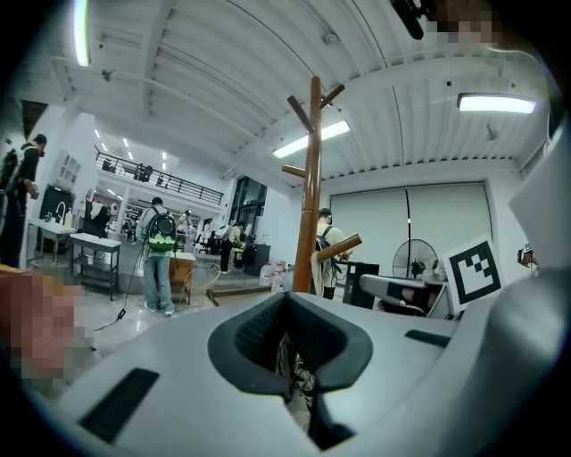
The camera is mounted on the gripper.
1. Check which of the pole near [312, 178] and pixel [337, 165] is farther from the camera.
pixel [337, 165]
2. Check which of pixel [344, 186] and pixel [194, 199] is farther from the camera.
pixel [194, 199]
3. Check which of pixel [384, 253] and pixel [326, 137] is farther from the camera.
pixel [384, 253]
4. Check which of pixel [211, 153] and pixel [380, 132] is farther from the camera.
pixel [211, 153]
